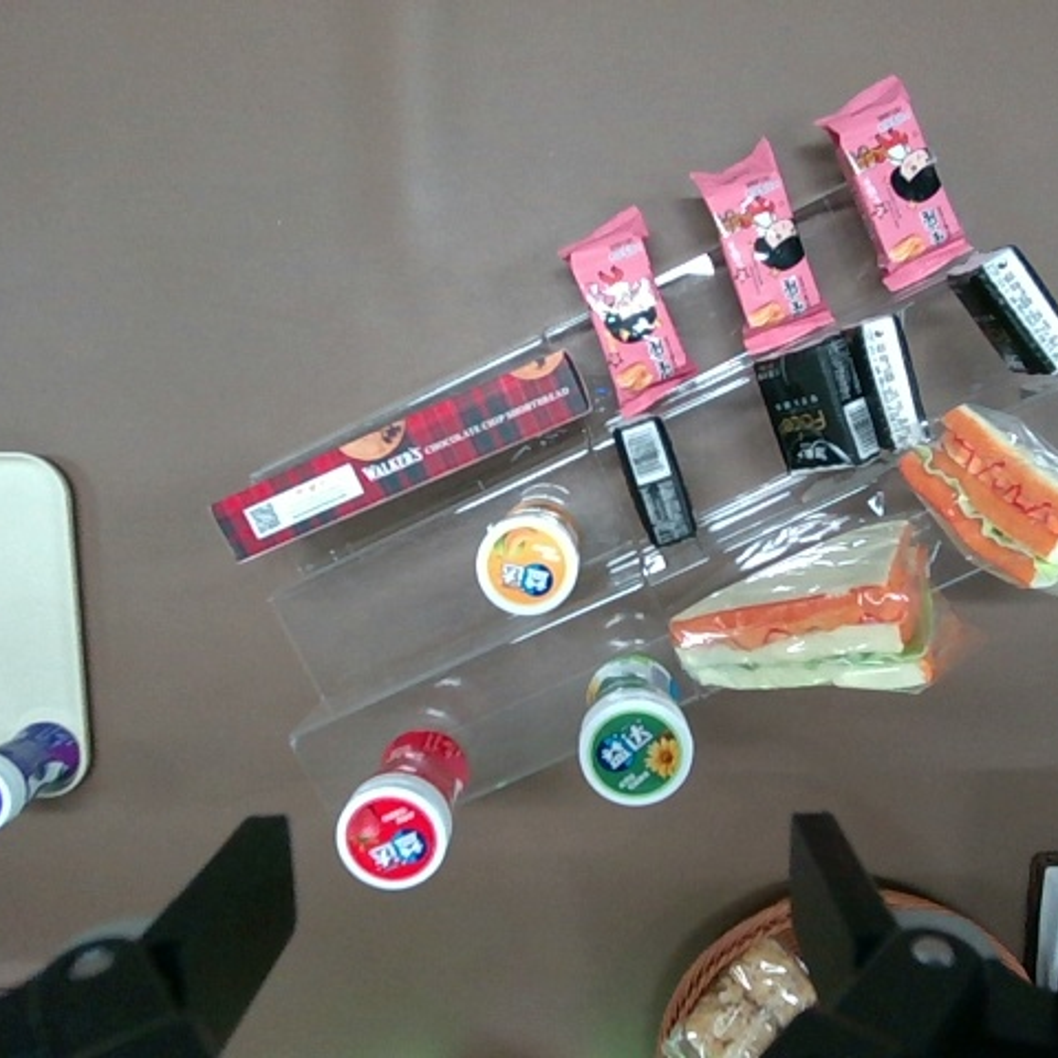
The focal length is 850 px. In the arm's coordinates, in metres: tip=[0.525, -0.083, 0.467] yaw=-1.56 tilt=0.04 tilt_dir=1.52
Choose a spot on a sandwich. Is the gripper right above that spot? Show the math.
Sandwich: pixel (836, 616)
Where the gripper would land: (615, 525)
Offset right in the picture ≈ 0.108 m
Offset up in the picture ≈ -0.019 m
Picture right, in the arm's axes = (cos(yaw), sin(yaw)) = (cos(-1.56), sin(-1.56)) = (0.011, -1.000)
Picture up, in the arm's axes = (-sin(yaw), cos(yaw)) = (1.000, 0.011)
Move = offset right · picture right + offset up · picture up = 0.108 · (0.011, -1.000) + (-0.019) · (1.000, 0.011) = (-0.018, -0.108) m
Goal = tip + move = (0.525, -0.083) + (-0.018, -0.108) = (0.507, -0.191) m
Length of the move = √((-0.018)² + (-0.108)²) = 0.109 m
Lined up (within 0.02 m)? 0.109 ≥ 0.02, so no
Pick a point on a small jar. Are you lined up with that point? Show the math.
Small jar: pixel (633, 739)
Where the gripper would land: (615, 525)
Offset right in the picture ≈ 0.013 m
Offset up in the picture ≈ -0.078 m
Picture right, in the arm's axes = (cos(yaw), sin(yaw)) = (cos(-1.56), sin(-1.56)) = (0.011, -1.000)
Picture up, in the arm's axes = (-sin(yaw), cos(yaw)) = (1.000, 0.011)
Move = offset right · picture right + offset up · picture up = 0.013 · (0.011, -1.000) + (-0.078) · (1.000, 0.011) = (-0.078, -0.014) m
Goal = tip + move = (0.525, -0.083) + (-0.078, -0.014) = (0.447, -0.097) m
Length of the move = √((-0.078)² + (-0.014)²) = 0.079 m
Lined up (within 0.02 m)? 0.079 ≥ 0.02, so no
